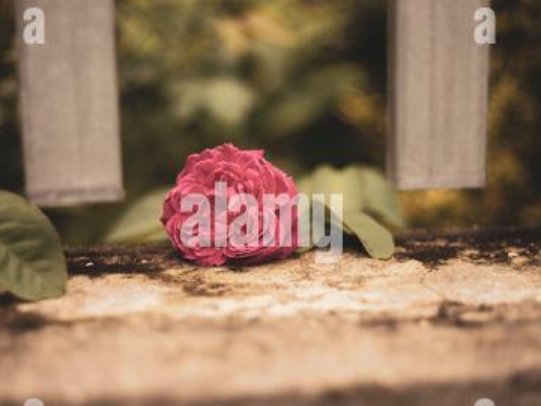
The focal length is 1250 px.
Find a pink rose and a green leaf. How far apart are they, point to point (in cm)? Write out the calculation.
Pink rose: pixel (232, 208), depth ≈ 57.8 cm
Green leaf: pixel (11, 244), depth ≈ 54.2 cm
Difference across the image ≈ 9.6 cm
Depth difference = 57.8 - 54.2 = 3.6 cm
Straight-line distance = √(difference across the image² + depth difference²) = √(9.6² + 3.6²) = 10.3 cm
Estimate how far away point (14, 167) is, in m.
0.76
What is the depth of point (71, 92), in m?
0.64
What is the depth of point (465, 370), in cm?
49.2
